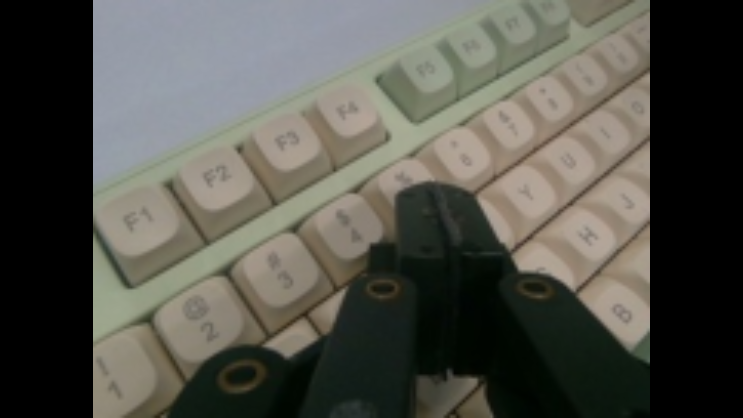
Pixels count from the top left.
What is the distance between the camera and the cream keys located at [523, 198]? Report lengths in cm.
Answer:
11.7
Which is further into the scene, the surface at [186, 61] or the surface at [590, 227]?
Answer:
surface at [186, 61]
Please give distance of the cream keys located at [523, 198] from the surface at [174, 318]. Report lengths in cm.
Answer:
8.9
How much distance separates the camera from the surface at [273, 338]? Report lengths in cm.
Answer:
9.5
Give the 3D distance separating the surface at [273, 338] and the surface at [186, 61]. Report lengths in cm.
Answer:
12.3
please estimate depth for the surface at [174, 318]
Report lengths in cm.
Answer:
9.0
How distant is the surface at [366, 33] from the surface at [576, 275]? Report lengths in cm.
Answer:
13.3
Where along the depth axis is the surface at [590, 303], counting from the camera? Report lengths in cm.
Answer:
10.7
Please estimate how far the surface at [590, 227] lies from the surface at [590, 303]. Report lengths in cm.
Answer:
2.2
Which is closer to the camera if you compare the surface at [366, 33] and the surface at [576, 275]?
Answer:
surface at [576, 275]
